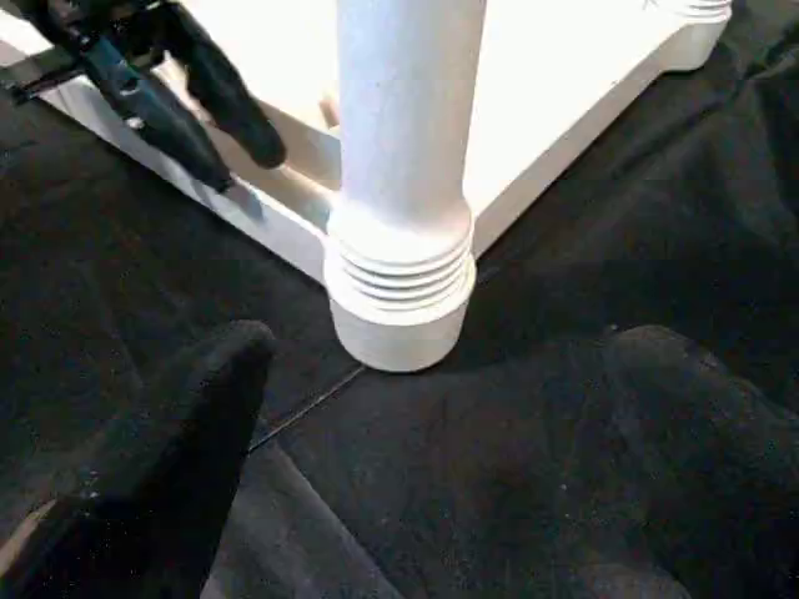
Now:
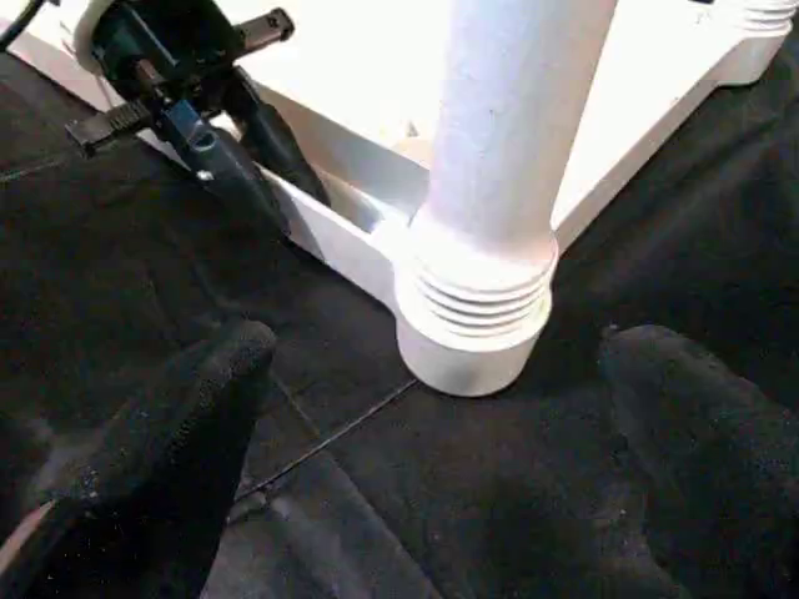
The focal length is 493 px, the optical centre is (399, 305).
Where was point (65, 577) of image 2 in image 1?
on the gripper
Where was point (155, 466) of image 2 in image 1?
on the gripper
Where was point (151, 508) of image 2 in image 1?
on the gripper
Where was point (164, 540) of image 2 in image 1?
on the gripper
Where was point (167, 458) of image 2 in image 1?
on the gripper
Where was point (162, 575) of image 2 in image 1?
on the gripper
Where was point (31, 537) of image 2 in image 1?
on the gripper
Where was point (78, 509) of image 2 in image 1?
on the gripper
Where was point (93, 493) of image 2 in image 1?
on the gripper
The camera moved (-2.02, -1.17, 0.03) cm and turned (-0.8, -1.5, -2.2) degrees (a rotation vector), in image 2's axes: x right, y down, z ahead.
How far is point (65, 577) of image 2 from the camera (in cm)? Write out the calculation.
In image 1: it moves with the camera, so can't triangulate
Depth by eye ≈ 5.6 cm
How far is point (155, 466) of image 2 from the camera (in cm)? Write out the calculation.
In image 1: it moves with the camera, so can't triangulate
Depth by eye ≈ 6.8 cm
